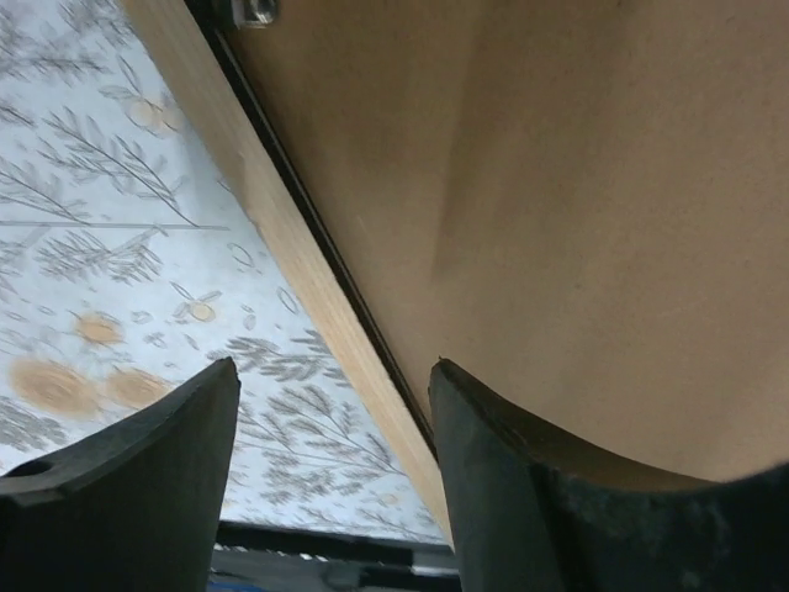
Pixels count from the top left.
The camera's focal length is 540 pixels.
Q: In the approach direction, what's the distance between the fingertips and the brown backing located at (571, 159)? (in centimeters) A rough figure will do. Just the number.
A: 4
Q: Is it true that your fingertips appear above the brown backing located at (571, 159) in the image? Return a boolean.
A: false
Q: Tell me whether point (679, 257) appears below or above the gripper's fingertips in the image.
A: above
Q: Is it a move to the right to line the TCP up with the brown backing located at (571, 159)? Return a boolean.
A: true
